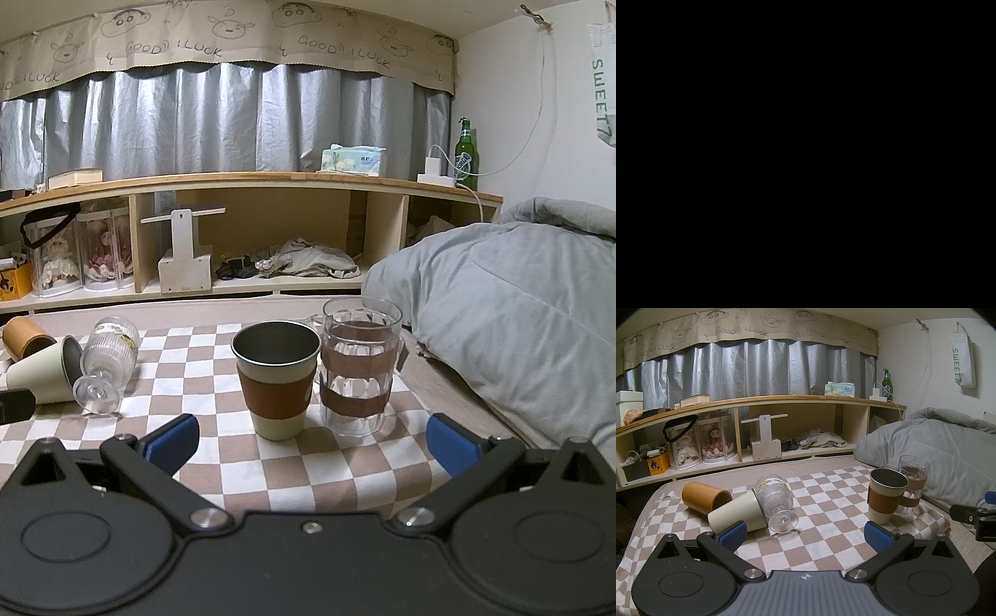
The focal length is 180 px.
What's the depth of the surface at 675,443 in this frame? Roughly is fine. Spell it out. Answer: Twenty-six inches.
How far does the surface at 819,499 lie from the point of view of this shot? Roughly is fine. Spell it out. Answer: Eighteen inches.
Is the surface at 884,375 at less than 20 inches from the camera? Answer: No.
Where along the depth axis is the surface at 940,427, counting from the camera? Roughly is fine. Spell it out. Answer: Twenty-four inches.
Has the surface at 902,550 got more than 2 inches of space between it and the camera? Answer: Yes.
